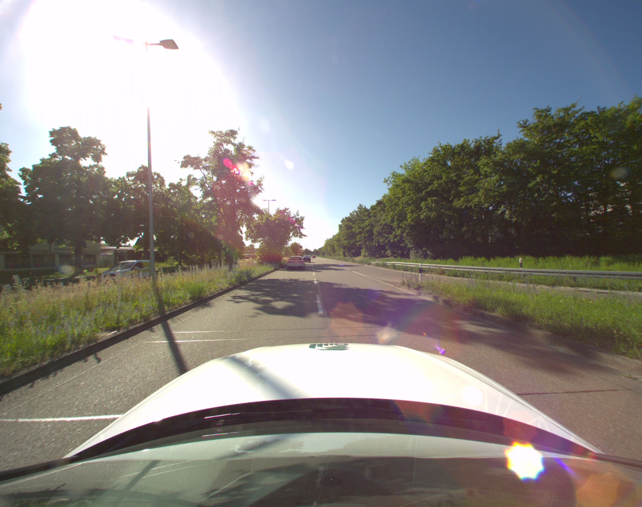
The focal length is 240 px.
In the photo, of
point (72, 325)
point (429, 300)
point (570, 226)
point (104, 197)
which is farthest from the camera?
point (104, 197)

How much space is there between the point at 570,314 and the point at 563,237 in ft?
70.6

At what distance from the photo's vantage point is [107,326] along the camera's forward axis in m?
4.64

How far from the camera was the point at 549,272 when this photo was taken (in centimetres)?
1202

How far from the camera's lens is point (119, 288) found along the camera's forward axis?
6985mm

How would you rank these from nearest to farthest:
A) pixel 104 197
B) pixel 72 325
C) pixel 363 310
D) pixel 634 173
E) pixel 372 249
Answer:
1. pixel 72 325
2. pixel 363 310
3. pixel 634 173
4. pixel 104 197
5. pixel 372 249

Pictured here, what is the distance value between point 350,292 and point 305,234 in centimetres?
3802

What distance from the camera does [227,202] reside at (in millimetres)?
17700

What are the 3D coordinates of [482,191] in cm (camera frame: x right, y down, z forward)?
(1228, -465, 1882)

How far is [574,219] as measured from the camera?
1798 centimetres

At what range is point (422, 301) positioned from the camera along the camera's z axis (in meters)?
7.60

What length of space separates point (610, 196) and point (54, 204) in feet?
162

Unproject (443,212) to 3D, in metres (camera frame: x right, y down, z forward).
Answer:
(11.71, -3.86, 23.85)

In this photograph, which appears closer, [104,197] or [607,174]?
[607,174]

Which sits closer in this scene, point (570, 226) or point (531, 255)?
point (570, 226)

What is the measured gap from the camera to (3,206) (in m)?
16.3

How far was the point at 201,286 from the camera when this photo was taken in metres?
8.04

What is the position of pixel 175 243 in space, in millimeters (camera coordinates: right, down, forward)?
(-27244, -1561, 43726)

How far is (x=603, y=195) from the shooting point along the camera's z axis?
16.9 meters

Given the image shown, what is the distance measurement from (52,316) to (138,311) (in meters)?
1.43

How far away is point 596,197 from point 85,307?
2785 centimetres

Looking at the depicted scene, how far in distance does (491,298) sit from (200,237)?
1888 inches

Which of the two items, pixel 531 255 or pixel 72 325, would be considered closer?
pixel 72 325
